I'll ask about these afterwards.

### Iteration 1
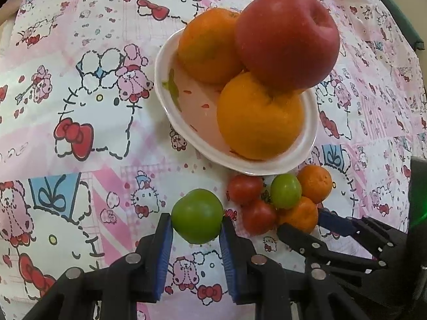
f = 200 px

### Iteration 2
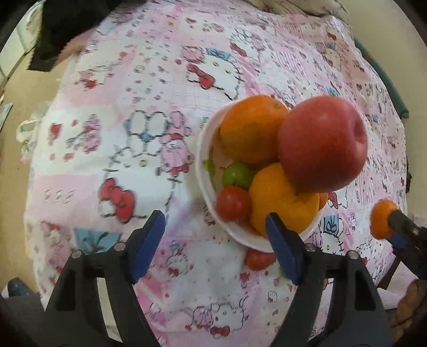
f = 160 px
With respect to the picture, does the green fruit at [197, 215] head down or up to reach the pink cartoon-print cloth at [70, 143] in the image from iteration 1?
up
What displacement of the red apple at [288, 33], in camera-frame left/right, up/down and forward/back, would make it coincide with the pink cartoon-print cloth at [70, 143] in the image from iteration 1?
left 16.4 centimeters, then down 6.0 centimeters, then forward 5.7 centimeters
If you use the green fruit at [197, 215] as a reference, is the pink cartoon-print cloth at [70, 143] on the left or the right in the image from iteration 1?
left
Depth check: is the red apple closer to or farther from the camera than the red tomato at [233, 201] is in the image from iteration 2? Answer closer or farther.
closer
